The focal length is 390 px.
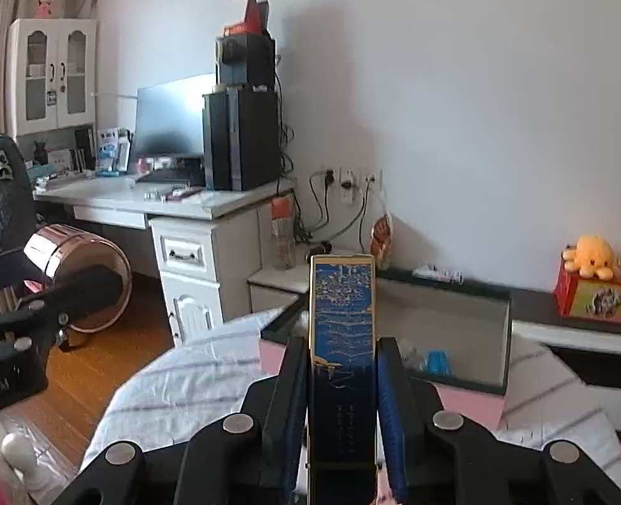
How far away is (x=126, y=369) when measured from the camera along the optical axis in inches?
61.21

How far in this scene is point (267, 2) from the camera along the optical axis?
1309 mm

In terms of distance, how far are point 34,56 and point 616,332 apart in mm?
3055

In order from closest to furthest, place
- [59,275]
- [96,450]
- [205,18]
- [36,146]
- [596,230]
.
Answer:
[59,275] → [96,450] → [596,230] → [205,18] → [36,146]

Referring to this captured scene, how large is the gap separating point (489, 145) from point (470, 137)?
2.97 inches

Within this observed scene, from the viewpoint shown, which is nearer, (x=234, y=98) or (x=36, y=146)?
(x=234, y=98)

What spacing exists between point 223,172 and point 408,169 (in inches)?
26.94

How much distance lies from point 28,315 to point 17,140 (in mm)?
2388

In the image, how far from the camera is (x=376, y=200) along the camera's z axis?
4.940 ft

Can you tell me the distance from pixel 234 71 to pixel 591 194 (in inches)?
54.25

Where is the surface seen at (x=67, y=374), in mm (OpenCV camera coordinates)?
(-1127, 553, 1476)

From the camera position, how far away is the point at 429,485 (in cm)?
6.6

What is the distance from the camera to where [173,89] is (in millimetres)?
1597

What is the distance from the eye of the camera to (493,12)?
42.82 inches

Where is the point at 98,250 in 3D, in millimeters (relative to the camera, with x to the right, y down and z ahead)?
(-99, -1, 163)

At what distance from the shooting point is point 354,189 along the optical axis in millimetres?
1525

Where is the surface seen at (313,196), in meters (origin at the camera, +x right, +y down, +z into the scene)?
(0.009, -0.233, 1.613)

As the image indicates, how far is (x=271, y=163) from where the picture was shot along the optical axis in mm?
1509

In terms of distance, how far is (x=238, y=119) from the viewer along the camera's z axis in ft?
4.208

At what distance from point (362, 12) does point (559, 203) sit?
1036 millimetres

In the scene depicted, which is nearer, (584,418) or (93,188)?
(584,418)

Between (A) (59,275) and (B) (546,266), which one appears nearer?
(A) (59,275)

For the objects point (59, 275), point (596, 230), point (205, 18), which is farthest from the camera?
point (205, 18)
